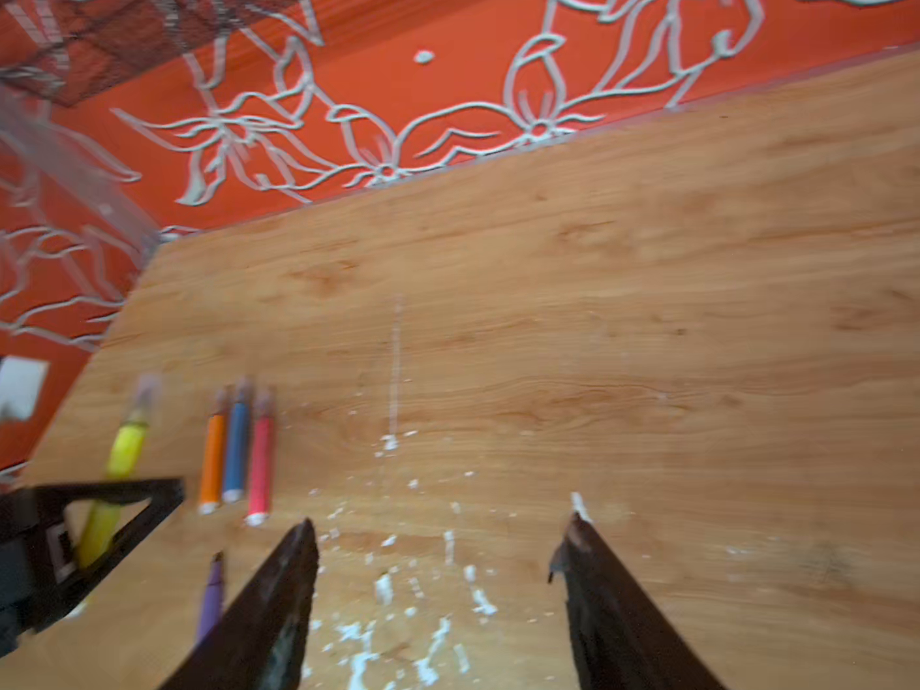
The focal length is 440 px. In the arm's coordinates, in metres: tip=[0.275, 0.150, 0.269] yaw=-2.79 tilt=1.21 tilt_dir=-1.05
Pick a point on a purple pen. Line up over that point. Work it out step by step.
Purple pen: pixel (216, 595)
Where the gripper would land: (598, 642)
Gap right in the image ~ -0.307 m
Gap up in the image ~ 0.039 m
Image right, in the arm's axes = (cos(yaw), sin(yaw)) = (cos(-2.79), sin(-2.79)) = (-0.939, -0.344)
Image up, in the arm's axes = (-sin(yaw), cos(yaw)) = (0.344, -0.939)
Move = gap right * image right + gap up * image up = -0.307 * (-0.939, -0.344) + 0.039 * (0.344, -0.939) = (0.302, 0.069) m
New position = tip + move = (0.275, 0.150) + (0.302, 0.069) = (0.577, 0.219) m
Distance to move = sqrt(0.302**2 + 0.069**2) = 0.310 m
Already lined up (within 0.02 m)? 0.310 >= 0.02, so no
